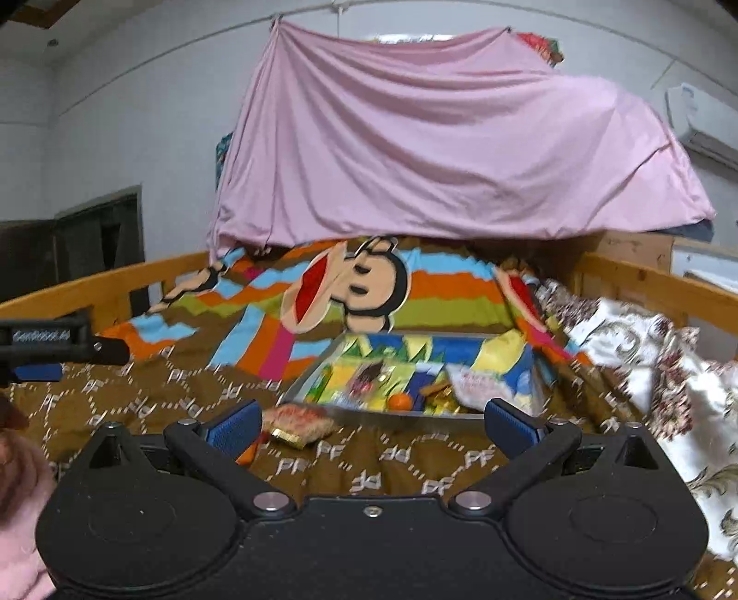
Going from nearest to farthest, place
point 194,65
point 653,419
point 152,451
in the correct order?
point 152,451
point 653,419
point 194,65

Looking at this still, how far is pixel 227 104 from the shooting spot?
1151 mm

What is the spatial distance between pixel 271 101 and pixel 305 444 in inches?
47.31

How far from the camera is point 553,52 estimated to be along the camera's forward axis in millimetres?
938

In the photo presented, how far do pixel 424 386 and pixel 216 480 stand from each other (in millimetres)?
466

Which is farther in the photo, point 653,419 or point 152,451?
point 653,419

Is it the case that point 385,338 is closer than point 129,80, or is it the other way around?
point 385,338

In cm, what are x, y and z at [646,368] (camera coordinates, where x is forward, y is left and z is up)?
(37.2, -38.8, -7.0)

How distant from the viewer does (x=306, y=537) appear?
0.05 meters

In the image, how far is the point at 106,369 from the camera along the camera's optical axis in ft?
1.30

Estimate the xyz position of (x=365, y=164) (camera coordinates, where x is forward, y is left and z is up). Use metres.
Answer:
(0.973, 0.024, 0.470)

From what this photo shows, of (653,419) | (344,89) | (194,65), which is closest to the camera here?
(653,419)

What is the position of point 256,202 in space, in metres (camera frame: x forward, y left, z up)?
(1.024, 0.374, 0.376)

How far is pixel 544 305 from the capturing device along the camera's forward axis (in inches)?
27.10

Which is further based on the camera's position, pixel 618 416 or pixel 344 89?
pixel 344 89

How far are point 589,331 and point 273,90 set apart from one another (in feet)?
4.16

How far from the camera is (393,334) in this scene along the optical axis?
26.01 inches

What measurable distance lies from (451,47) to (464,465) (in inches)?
52.97

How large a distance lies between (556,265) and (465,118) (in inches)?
20.25

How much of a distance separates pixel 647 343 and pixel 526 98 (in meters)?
0.70

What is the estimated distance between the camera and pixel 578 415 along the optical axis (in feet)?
1.25

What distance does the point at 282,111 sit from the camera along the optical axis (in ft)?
3.46

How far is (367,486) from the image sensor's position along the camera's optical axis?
32.5cm
